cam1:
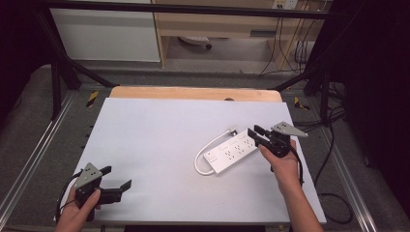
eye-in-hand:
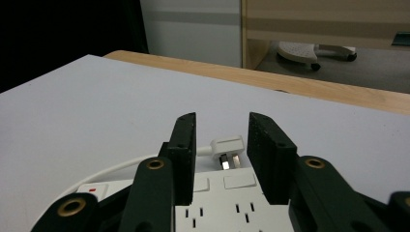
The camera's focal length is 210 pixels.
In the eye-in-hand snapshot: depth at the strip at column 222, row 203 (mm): 184
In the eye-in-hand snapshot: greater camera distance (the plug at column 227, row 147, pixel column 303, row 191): plug at column 227, row 147
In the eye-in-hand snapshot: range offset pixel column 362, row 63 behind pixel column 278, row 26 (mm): 313
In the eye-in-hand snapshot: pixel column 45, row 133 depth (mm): 334
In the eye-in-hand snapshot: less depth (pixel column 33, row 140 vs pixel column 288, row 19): pixel column 33, row 140
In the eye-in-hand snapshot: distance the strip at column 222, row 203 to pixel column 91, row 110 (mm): 300
